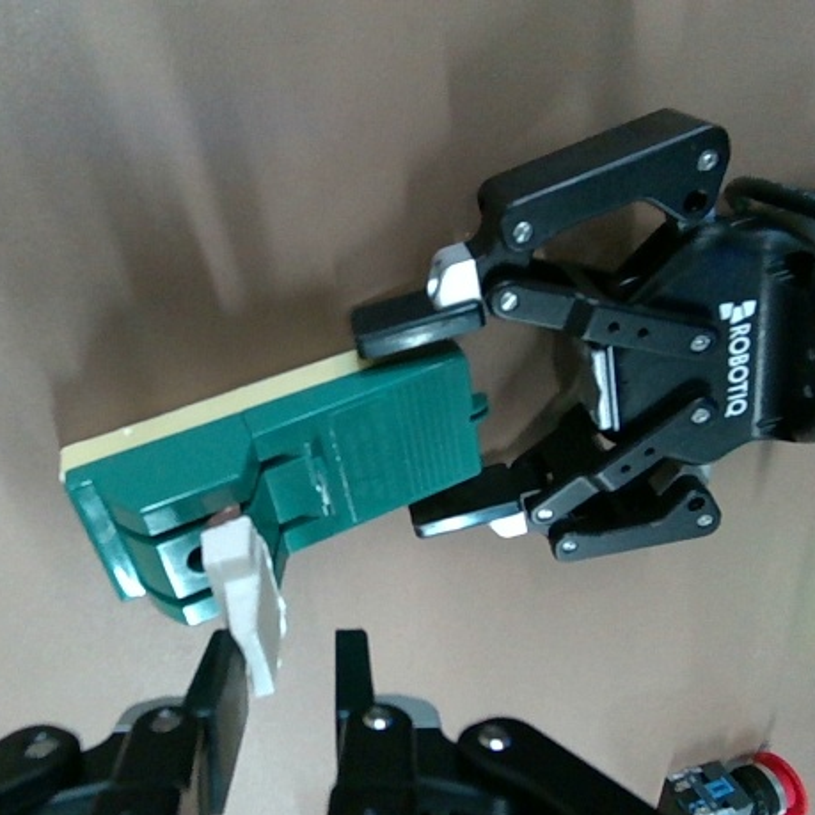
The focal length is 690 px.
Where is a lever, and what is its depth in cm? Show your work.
Location: (247, 604)
Opposite edges: (223, 523), (276, 669)
Size in the image = √((276 - 223)² + (669 - 523)²) = 155 px
True size ≈ 3.6 cm
Depth = focal length × true size / size in the image = 690 × 3.6 / 155 = 16.0 cm
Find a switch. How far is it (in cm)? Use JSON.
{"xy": [302, 462], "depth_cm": 19.4}
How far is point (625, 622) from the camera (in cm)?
32.3
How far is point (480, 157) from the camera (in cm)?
20.2
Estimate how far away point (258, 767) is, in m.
0.289
